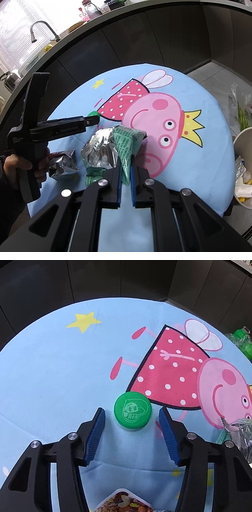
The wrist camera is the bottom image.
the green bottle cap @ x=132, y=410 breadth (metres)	0.037
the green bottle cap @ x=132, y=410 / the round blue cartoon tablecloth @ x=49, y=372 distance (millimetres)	113
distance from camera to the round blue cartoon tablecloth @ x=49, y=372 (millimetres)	144
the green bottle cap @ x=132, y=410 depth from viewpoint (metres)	0.125
